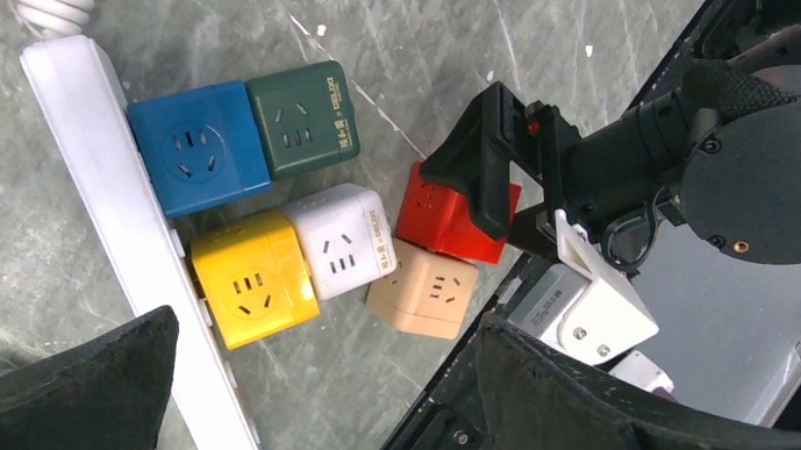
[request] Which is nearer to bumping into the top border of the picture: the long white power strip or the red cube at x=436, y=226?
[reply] the long white power strip
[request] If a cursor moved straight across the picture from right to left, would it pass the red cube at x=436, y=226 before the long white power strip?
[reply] yes
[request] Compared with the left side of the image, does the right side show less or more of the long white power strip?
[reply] less
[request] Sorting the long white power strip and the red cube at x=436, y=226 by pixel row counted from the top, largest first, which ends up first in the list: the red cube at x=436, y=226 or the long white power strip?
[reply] the red cube
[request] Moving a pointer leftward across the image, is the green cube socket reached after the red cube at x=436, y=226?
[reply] yes
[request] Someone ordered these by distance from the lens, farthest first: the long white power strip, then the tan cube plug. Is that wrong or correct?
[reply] wrong
